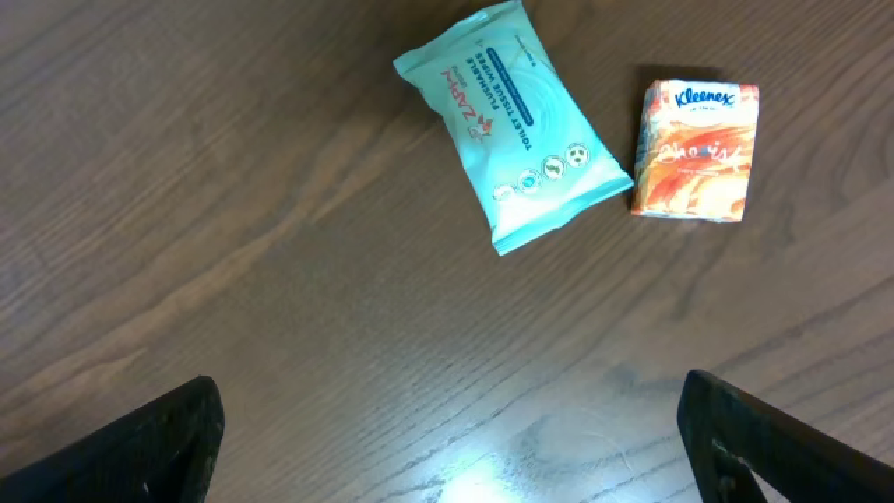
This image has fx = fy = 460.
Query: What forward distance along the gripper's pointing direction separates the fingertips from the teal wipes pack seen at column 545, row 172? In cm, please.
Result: Around 17.5 centimeters.
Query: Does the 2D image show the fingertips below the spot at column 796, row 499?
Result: No.
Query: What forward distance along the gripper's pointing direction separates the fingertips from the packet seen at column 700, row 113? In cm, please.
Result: Around 17.7 centimeters.
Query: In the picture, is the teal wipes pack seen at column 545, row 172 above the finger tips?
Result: Yes.
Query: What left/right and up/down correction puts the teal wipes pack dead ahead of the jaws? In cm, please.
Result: Right 5.6 centimeters / up 0.5 centimeters.
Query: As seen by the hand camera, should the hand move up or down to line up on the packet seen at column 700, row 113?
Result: Up.
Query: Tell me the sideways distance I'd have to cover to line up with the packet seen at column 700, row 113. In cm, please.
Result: Right 13.6 centimeters.
